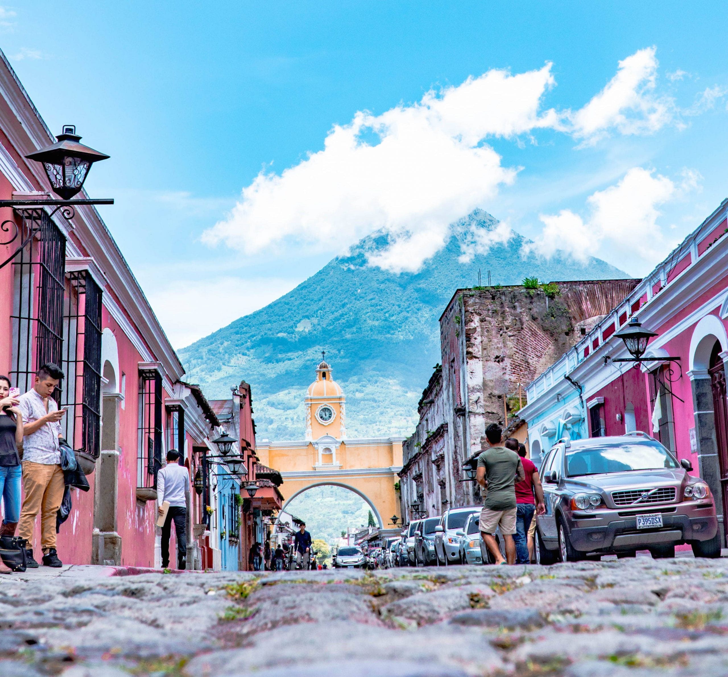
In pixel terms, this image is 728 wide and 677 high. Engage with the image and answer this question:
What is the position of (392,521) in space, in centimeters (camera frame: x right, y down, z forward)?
(187, 1211, 6425)

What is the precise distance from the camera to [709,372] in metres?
14.9

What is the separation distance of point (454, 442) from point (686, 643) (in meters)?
33.0

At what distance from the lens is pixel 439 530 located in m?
18.6

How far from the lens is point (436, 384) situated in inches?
1647

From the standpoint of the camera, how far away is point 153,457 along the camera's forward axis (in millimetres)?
16922

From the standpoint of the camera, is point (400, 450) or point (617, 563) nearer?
point (617, 563)

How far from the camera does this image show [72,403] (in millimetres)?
11242

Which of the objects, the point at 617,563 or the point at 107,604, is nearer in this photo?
the point at 107,604

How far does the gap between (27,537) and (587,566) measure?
453cm

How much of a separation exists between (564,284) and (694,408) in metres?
18.3

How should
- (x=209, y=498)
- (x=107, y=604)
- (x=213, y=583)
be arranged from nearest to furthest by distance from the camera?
(x=107, y=604), (x=213, y=583), (x=209, y=498)

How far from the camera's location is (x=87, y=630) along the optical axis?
3723mm

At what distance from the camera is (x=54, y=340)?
9898 millimetres

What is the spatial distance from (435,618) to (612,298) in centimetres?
2973

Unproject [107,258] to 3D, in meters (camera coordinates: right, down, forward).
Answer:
(-3.73, -1.17, 14.12)

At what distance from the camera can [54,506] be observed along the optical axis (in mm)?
8461

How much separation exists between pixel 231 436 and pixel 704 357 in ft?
77.2

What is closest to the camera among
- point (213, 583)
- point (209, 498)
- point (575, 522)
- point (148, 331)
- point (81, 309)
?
point (213, 583)

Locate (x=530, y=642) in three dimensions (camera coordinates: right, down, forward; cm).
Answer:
(53, 97, 311)

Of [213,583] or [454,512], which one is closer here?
[213,583]

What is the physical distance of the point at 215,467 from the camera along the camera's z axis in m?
31.2

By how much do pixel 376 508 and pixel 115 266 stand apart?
53009 millimetres
